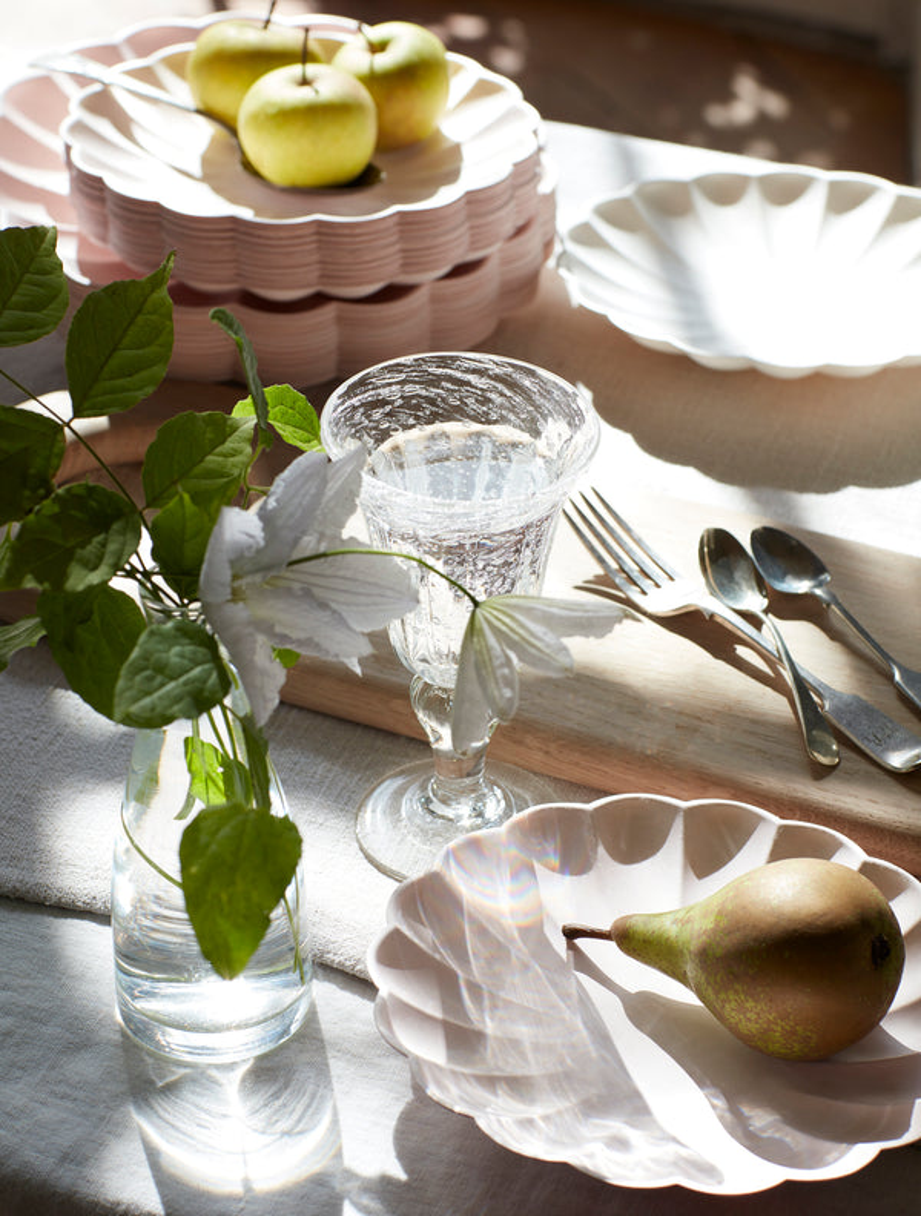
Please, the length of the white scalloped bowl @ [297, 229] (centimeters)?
20.1 cm
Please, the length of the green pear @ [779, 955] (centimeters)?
9.6 cm
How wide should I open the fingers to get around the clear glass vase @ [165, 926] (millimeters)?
57 mm
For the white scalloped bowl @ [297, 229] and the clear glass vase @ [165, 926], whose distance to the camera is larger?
the white scalloped bowl
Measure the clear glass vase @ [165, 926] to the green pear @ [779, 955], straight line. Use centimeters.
18.0 cm
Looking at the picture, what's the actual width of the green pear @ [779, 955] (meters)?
0.055 m
